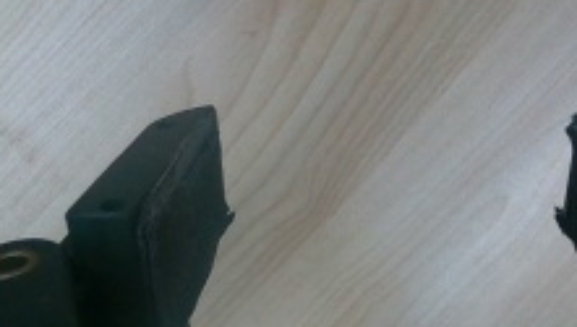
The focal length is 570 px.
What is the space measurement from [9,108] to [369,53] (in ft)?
0.48

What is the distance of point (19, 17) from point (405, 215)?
175 mm

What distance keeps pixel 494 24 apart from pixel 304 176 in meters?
0.10

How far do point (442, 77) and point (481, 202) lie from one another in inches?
2.13

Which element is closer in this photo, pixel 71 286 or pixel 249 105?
pixel 71 286

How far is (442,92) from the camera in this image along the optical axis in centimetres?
22.8

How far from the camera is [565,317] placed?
8.76 inches

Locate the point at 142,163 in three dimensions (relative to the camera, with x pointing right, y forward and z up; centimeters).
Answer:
(-2.2, 8.8, 0.0)

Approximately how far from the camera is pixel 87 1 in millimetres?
239

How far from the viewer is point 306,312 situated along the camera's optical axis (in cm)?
23.1

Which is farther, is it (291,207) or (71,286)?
(291,207)

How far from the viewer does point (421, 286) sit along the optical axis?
0.23 m

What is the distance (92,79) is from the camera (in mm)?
238

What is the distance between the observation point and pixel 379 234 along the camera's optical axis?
0.23m

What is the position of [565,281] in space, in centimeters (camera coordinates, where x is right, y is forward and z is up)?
(11.5, 22.3, -4.9)

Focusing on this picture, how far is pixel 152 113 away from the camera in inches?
9.30

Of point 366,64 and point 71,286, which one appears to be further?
point 366,64

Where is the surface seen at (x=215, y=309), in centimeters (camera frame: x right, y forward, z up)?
(-2.8, 23.4, -5.9)

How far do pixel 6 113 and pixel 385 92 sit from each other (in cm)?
15.2

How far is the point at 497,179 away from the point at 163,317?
0.18 meters

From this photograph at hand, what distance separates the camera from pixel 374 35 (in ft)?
0.76
